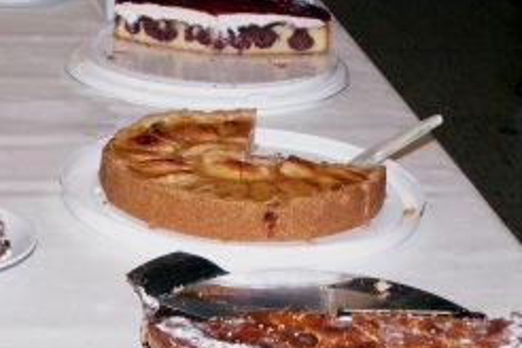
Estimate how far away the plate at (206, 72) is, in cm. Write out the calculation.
Edges: (68, 60), (343, 89)
Actual span ≈ 31.7 cm
Apparent span = √((343 - 68)² + (89 - 60)²) = 277 px
Focal length ≈ 1830 px
Distance from the camera = focal length · actual span / apparent span = 1830 · 31.7 / 277 = 209.4 cm
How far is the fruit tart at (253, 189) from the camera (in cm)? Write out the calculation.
Edges: (98, 175), (386, 175)
Actual span ≈ 28.6 cm
Apparent span = 386 - 98 = 288 px
Distance from the camera = focal length · actual span / apparent span = 1830 · 28.6 / 288 = 181.7 cm
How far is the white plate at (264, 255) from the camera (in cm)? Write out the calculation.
Edges: (61, 197), (423, 197)
Actual span ≈ 34.7 cm
Apparent span = 423 - 61 = 362 px
Distance from the camera = focal length · actual span / apparent span = 1830 · 34.7 / 362 = 175.4 cm
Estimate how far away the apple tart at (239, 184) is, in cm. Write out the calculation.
Edges: (99, 175), (385, 175)
Actual span ≈ 28.4 cm
Apparent span = 385 - 99 = 286 px
Distance from the camera = focal length · actual span / apparent span = 1830 · 28.4 / 286 = 181.7 cm
